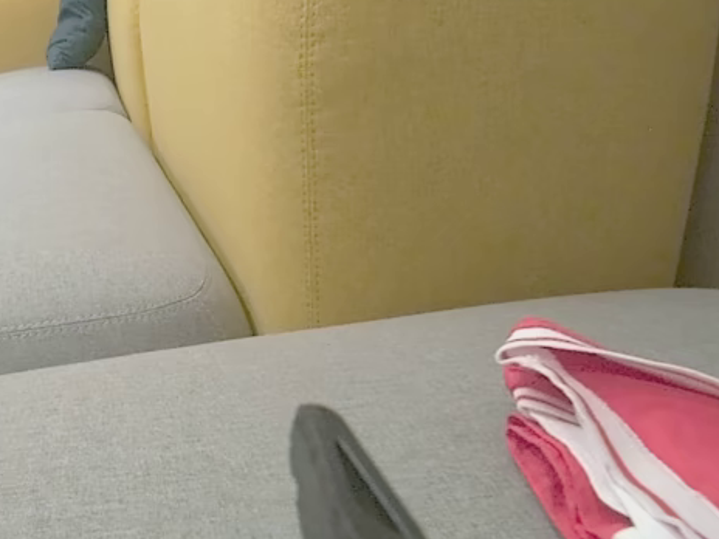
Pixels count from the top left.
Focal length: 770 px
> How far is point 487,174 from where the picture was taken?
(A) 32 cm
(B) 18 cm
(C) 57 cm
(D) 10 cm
(C)
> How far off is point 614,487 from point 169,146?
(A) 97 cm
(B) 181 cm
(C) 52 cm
(A)
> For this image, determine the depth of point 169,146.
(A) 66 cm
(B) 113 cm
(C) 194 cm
(B)
